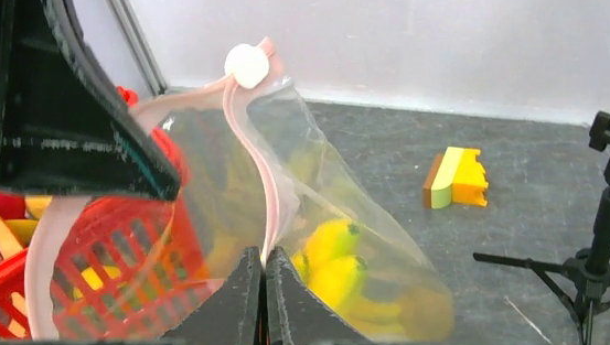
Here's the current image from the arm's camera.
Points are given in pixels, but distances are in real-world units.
straight-line distance the spot at column 254, row 299 to the spot at column 351, row 56	70.1 cm
range to the spot at column 528, row 88	66.5 cm
camera range to the spot at column 305, row 98	82.5 cm
d_depth(the spot at column 351, row 56, the spot at column 541, row 92)	10.4 cm
which farther the spot at column 254, row 299 or the spot at column 267, row 18	the spot at column 267, row 18
depth to the spot at column 456, row 275	49.5 cm
